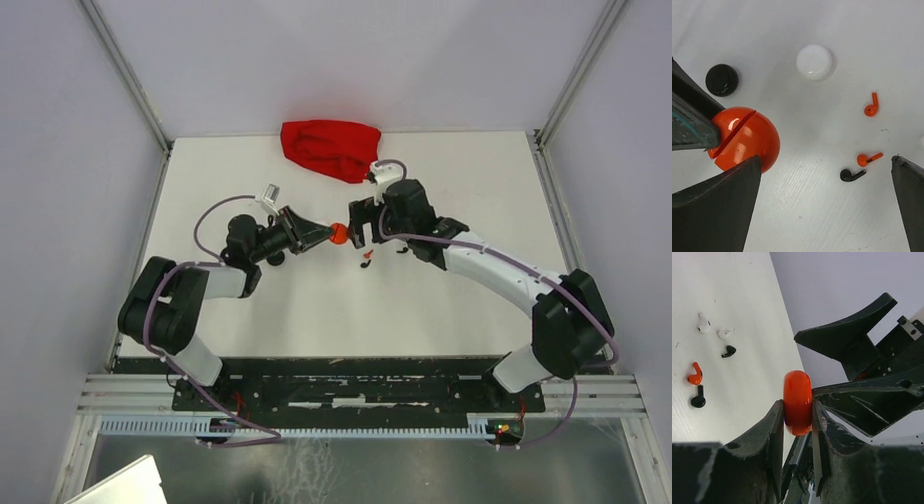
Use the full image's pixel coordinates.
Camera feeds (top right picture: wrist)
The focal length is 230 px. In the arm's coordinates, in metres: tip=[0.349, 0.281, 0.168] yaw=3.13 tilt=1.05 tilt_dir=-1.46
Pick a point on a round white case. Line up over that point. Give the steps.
Round white case: pixel (815, 62)
Where the gripper would land: (851, 164)
Gap right in the picture ≈ -0.043 m
Gap up in the picture ≈ 0.133 m
Picture right, in the arm's axes = (cos(yaw), sin(yaw)) = (cos(3.13), sin(3.13)) = (-1.000, 0.012)
Picture up, in the arm's axes = (-sin(yaw), cos(yaw)) = (-0.012, -1.000)
Move = gap right · picture right + gap up · picture up = -0.043 · (-1.000, 0.012) + 0.133 · (-0.012, -1.000) = (0.041, -0.134) m
New position = tip + move = (0.349, 0.281) + (0.041, -0.134) = (0.390, 0.147) m
Length of the move = √(0.041² + (-0.134)²) = 0.140 m
Lined up before the move (within 0.02 m)? 0.140 ≥ 0.02, so no
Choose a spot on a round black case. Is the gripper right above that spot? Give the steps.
Round black case: pixel (722, 79)
Where the gripper would land: (851, 164)
Gap right in the picture ≈ -0.180 m
Gap up in the picture ≈ 0.121 m
Picture right, in the arm's axes = (cos(yaw), sin(yaw)) = (cos(3.13), sin(3.13)) = (-1.000, 0.012)
Picture up, in the arm's axes = (-sin(yaw), cos(yaw)) = (-0.012, -1.000)
Move = gap right · picture right + gap up · picture up = -0.180 · (-1.000, 0.012) + 0.121 · (-0.012, -1.000) = (0.179, -0.123) m
New position = tip + move = (0.349, 0.281) + (0.179, -0.123) = (0.528, 0.158) m
Length of the move = √(0.179² + (-0.123)²) = 0.217 m
Lined up (within 0.02 m)? 0.217 ≥ 0.02, so no
